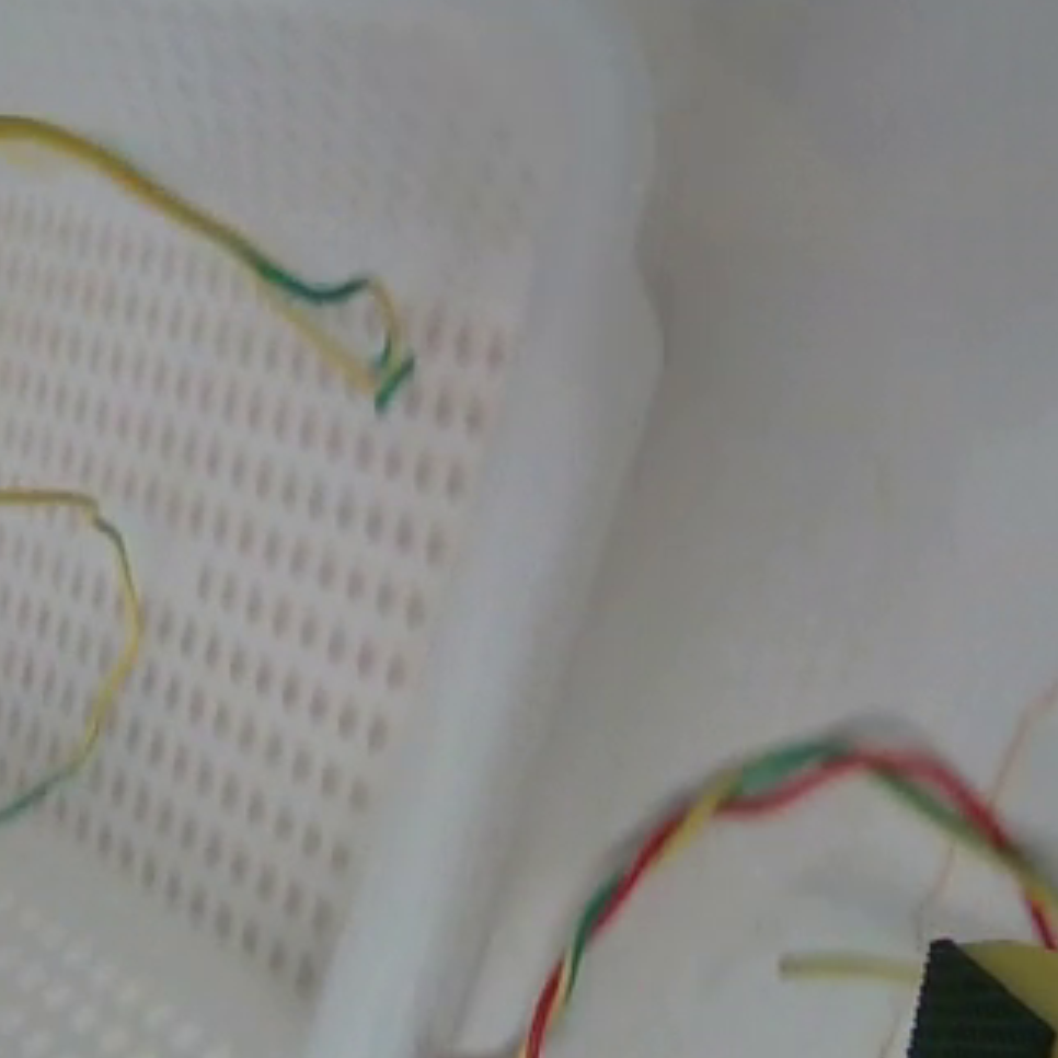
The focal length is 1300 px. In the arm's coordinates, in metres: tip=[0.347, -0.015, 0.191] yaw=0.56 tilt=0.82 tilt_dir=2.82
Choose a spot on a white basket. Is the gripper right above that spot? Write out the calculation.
White basket: at (218, 944)
Where the gripper would land: (971, 823)
Gap right in the image: about -0.184 m
Gap up in the image: about -0.041 m
Image right, in the arm's axes = (cos(yaw), sin(yaw)) = (cos(0.56), sin(0.56)) = (0.847, 0.531)
Image up, in the arm's axes = (-sin(yaw), cos(yaw)) = (-0.531, 0.847)
Move = gap right * image right + gap up * image up = -0.184 * (0.847, 0.531) + (-0.041) * (-0.531, 0.847) = (-0.134, -0.132) m
Goal = tip + move = (0.347, -0.015) + (-0.134, -0.132) = (0.213, -0.147) m
Length of the move = sqrt((-0.134)^2 + (-0.132)^2) = 0.188 m
Lined up (within 0.02 m)? 0.188 >= 0.02, so no
